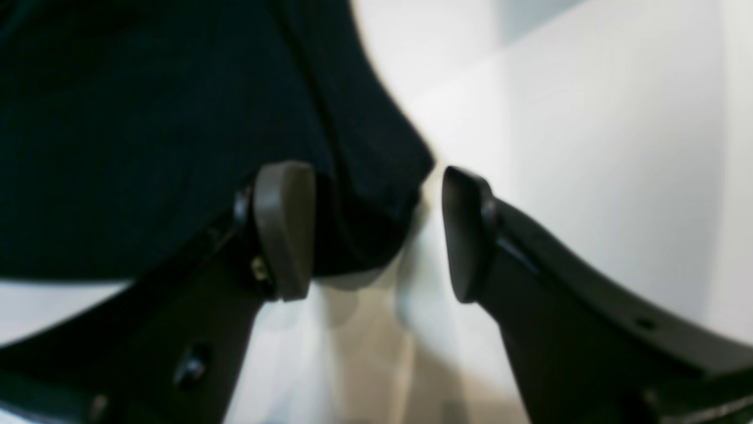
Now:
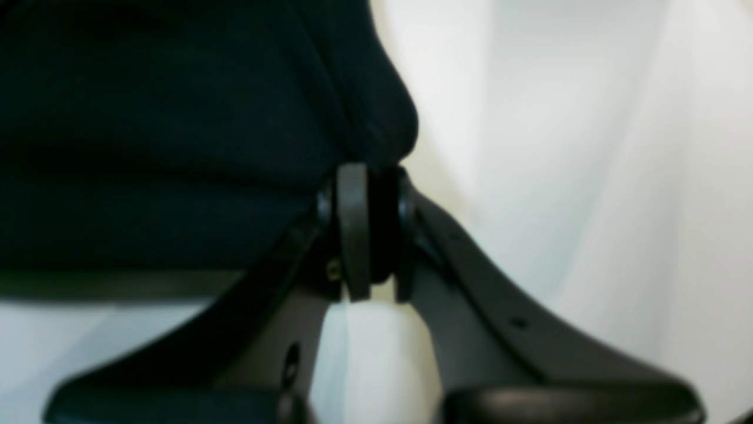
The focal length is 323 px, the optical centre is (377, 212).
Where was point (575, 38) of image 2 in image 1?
[636, 118]
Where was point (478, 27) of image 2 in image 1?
[507, 139]
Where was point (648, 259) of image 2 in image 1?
out of view
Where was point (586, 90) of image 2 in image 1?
[664, 181]
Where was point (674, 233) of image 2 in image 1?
out of view
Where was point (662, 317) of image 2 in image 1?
out of view
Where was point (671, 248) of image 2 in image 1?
out of view
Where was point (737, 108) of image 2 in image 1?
out of view
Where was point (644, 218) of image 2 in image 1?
out of view
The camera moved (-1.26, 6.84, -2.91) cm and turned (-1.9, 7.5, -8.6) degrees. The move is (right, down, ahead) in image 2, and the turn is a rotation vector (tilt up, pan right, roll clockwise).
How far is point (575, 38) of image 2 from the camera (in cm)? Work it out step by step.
Same point in image 1: (636, 118)
Lens distortion: small
Corrected for the turn = (636, 118) rotated by (1.9, -7.5, 8.6) degrees = (585, 149)
Disparity in y = 149 - 38 = 111 px
Pixels from centre = 149 - 212 = -63 px
Depth = (focal length * move down - pixels from centre * move ahead) / disparity = (323 * 6.84 - (-63) * (-2.91)) / 111 = (2209.32 - 183.33) / 111 = 2025.99 / 111 = 18.3 cm
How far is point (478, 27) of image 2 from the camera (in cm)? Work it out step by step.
Same point in image 1: (507, 139)
Lens distortion: small
Corrected for the turn = (507, 139) rotated by (1.9, -7.5, 8.6) degrees = (471, 148)
Disparity in y = 148 - 27 = 121 px
Pixels from centre = 148 - 212 = -64 px
Depth = (focal length * move down - pixels from centre * move ahead) / disparity = (323 * 6.84 - (-64) * (-2.91)) / 121 = (2209.32 - 186.24) / 121 = 2023.08 / 121 = 16.7 cm
